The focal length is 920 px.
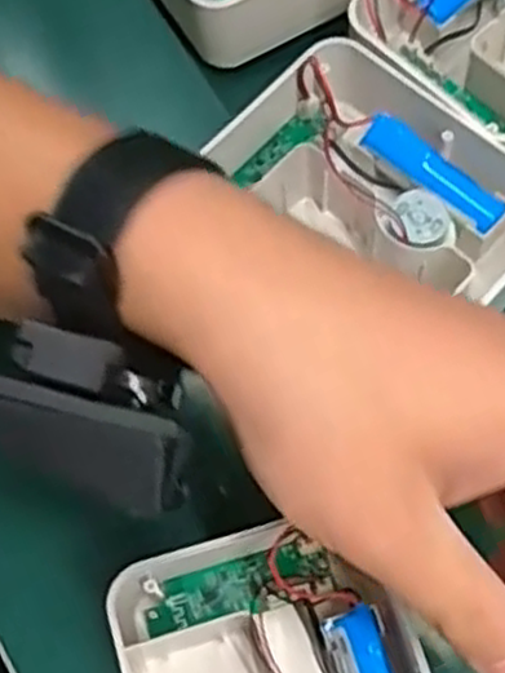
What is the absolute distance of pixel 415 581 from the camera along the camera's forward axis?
0.235 metres

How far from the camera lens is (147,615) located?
0.332 metres

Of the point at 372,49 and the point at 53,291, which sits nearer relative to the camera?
the point at 53,291

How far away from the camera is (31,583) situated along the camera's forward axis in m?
0.356

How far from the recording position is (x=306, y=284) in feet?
0.734

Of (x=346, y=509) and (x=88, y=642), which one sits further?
(x=88, y=642)

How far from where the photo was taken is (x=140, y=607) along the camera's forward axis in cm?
33.4

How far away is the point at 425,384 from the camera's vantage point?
219 millimetres

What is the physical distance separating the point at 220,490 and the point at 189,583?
0.144 feet

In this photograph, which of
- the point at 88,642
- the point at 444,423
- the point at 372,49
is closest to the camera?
the point at 444,423

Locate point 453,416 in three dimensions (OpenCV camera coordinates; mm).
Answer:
(49, 19, 219)

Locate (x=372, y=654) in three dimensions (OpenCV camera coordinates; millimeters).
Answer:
(41, 111, 308)

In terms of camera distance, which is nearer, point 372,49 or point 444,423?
point 444,423

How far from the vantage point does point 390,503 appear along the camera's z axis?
22.6 centimetres

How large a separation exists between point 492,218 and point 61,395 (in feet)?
0.672

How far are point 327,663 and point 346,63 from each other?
0.247m

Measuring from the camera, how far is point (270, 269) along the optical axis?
224 millimetres

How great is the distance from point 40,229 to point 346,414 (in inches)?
3.48

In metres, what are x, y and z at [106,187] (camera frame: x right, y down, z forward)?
(-0.036, -0.036, 0.242)

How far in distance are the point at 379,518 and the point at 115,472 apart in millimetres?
71

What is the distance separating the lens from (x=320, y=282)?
0.743ft

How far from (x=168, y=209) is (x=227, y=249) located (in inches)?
0.78

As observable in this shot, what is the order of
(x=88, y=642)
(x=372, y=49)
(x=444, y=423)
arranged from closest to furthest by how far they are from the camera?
1. (x=444, y=423)
2. (x=88, y=642)
3. (x=372, y=49)
